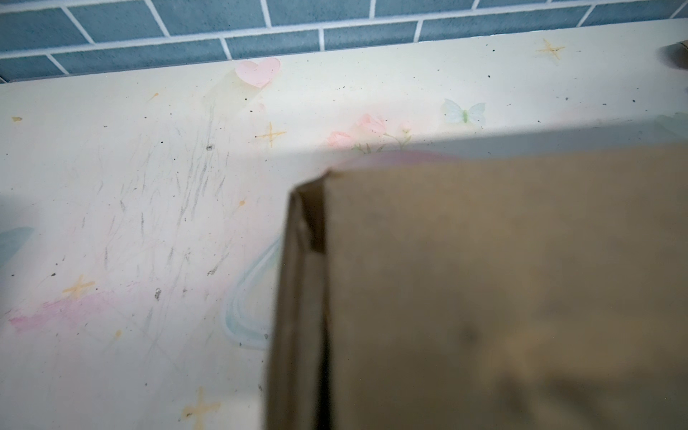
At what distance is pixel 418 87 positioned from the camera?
10.26 inches

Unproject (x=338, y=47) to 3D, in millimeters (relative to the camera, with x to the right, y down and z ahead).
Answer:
(5, -235, 323)

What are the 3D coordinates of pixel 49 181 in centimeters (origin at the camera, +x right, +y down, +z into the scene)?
(-27.3, -4.9, 23.1)

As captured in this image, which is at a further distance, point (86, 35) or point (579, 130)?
point (86, 35)

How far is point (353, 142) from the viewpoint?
235 millimetres

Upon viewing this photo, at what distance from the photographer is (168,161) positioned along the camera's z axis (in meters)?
0.234

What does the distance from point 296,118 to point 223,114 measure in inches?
3.10

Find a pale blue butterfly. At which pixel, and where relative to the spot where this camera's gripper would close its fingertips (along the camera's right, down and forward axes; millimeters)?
(464,112), offset (133, -167, 150)

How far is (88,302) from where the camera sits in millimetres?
185

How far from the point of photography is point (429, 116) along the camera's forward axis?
24.4cm

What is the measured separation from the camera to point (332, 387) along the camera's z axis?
0.079m

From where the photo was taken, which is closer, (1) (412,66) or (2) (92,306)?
(2) (92,306)

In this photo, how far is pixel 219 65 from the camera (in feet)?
0.937

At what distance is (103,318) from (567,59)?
1.650 ft

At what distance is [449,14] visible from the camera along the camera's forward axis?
0.986 feet

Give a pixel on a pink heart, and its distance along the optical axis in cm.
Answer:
(258, 71), 27.9 cm

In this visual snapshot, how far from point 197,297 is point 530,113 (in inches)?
13.53

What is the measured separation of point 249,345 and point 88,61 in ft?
1.340

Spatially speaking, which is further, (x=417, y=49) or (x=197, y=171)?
(x=417, y=49)
